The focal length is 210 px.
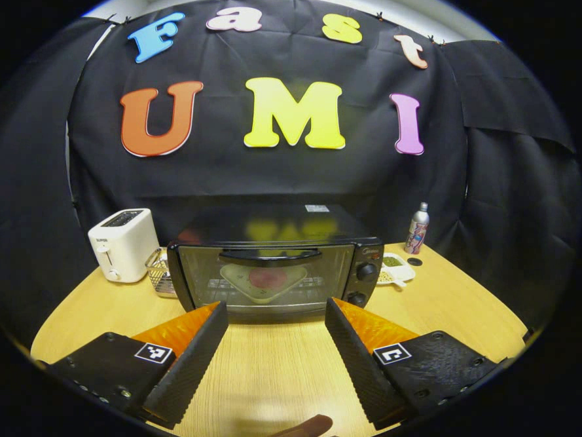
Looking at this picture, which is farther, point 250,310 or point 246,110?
point 246,110

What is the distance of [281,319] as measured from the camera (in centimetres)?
32.9

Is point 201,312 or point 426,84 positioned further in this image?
point 426,84

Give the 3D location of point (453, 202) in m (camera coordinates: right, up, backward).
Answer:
(0.783, 0.084, -0.781)

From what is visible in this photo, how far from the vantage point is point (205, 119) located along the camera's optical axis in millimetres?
524

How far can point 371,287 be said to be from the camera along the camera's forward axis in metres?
0.310

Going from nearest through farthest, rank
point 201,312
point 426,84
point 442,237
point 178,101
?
point 201,312, point 178,101, point 426,84, point 442,237

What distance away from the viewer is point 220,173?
0.578 metres

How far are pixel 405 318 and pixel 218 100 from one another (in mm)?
799

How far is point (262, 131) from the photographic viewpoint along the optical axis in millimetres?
571

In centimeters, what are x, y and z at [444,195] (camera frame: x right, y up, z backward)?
(69.6, 11.3, -75.9)

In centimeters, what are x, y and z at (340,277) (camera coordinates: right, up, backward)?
(7.6, -10.1, -29.9)

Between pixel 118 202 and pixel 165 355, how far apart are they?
714 mm

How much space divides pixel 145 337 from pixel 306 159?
0.621 metres

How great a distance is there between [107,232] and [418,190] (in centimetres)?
100.2

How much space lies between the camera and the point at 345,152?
63.0 centimetres

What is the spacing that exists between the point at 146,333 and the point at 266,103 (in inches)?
26.14

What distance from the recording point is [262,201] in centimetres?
62.5

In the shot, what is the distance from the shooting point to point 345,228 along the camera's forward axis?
0.330m

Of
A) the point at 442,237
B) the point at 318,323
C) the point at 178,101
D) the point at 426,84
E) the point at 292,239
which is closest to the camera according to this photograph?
the point at 292,239

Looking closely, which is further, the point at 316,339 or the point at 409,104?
the point at 409,104

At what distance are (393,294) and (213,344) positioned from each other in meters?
0.428

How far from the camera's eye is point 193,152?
1.783ft
